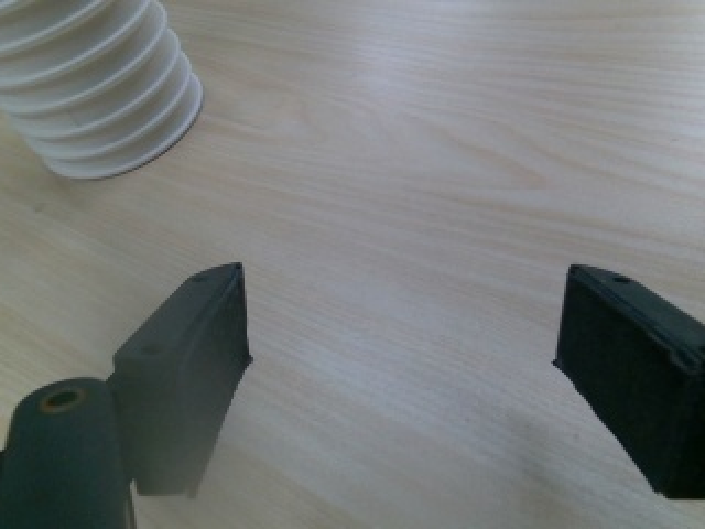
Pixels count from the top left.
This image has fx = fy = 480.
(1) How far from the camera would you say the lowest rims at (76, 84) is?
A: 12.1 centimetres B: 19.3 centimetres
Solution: B
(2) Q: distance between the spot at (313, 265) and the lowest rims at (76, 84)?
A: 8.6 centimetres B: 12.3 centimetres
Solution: B
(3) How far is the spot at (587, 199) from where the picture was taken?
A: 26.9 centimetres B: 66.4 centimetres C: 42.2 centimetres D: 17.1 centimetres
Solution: D
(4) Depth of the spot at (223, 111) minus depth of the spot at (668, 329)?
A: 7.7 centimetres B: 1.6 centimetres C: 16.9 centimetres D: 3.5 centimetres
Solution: C
